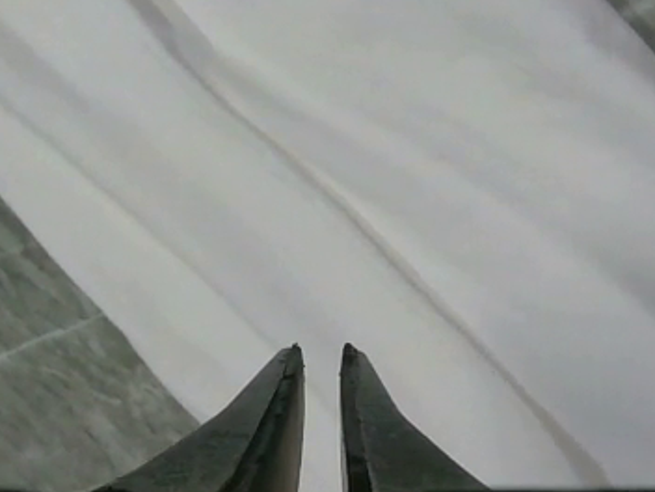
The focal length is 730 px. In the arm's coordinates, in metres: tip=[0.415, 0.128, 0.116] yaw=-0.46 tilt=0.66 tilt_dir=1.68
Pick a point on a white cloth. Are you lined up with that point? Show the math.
White cloth: at (287, 84)
Where the gripper would land if lowered vertically: (455, 240)
Gap right in the image ~ -0.060 m
Gap up in the image ~ 0.047 m
Image right, in the arm's axes = (cos(yaw), sin(yaw)) = (cos(-0.46), sin(-0.46)) = (0.896, -0.444)
Image up, in the arm's axes = (-sin(yaw), cos(yaw)) = (0.444, 0.896)
Move = gap right * image right + gap up * image up = -0.060 * (0.896, -0.444) + 0.047 * (0.444, 0.896) = (-0.033, 0.069) m
New position = tip + move = (0.415, 0.128) + (-0.033, 0.069) = (0.382, 0.197) m
Length of the move = sqrt((-0.033)**2 + 0.069**2) = 0.076 m
Lined up (within 0.02 m)? 0.076 >= 0.02, so no
